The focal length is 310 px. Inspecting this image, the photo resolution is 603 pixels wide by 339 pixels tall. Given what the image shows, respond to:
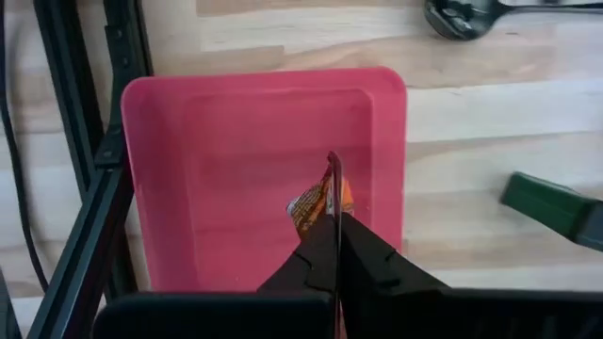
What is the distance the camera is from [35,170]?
0.283 metres

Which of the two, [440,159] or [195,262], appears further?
[195,262]

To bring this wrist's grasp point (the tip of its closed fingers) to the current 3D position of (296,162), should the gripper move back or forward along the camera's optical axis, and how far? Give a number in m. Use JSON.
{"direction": "forward", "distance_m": 0.162}

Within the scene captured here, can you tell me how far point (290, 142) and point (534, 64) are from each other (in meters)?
0.209

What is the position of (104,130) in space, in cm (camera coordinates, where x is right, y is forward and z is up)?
(-17.9, 27.0, 3.8)

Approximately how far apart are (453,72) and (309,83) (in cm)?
11.9

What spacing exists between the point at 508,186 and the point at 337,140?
15.5 cm

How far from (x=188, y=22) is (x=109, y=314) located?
0.866 feet

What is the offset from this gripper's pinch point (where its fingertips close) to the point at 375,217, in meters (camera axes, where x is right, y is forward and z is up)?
(0.054, 0.166, -0.022)

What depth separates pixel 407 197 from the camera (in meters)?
0.275

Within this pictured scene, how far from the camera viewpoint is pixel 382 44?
246mm

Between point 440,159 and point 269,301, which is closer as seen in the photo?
point 269,301

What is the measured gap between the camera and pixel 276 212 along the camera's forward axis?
282 millimetres

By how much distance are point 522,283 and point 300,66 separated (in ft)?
0.953

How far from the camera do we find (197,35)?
0.822ft

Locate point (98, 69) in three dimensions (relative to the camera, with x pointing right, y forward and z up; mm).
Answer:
(-177, 260, 89)

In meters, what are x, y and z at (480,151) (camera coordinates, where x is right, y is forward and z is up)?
(0.153, 0.263, 0.018)

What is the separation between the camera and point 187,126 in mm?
267

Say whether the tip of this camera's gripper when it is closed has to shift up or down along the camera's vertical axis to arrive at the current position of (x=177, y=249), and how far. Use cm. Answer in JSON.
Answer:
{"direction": "down", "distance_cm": 4.8}

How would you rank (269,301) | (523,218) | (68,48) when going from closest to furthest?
1. (269,301)
2. (68,48)
3. (523,218)

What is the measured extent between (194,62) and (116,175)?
0.369 ft

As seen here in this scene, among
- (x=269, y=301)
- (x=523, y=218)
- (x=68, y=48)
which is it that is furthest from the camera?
(x=523, y=218)

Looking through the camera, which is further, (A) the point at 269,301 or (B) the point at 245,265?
(B) the point at 245,265

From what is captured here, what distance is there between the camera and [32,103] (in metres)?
0.268

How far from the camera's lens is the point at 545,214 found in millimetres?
216

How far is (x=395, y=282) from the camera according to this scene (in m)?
0.060

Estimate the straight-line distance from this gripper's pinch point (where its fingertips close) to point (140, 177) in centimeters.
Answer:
16.4
